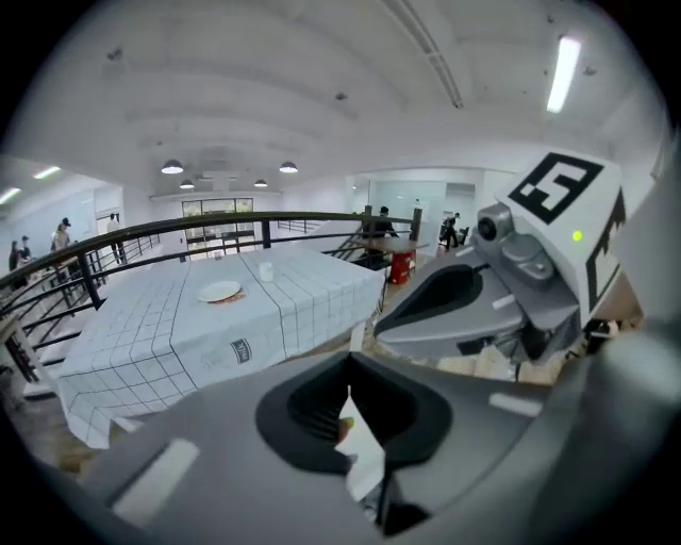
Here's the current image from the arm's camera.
Operator: how far away is pixel (312, 254) from pixel (462, 329)
Use cm.
Robot: about 96.1 cm
Operator: So how far away from us is pixel (312, 254) in this picture in cm?
Robot: about 99.0 cm
Operator: Say whether pixel (268, 299) sits closer to the lens than pixel (462, 329) does. Return a boolean.
Robot: false
Operator: Tell which is farther away: pixel (444, 310) or pixel (222, 311).
Robot: pixel (222, 311)
Operator: Could you work out the distance between pixel (444, 310) and pixel (400, 270) in cm?
Robot: about 241.9 cm
Operator: Tell me if pixel (343, 285) is beyond 40 cm from the camera. Return a boolean.
Robot: true
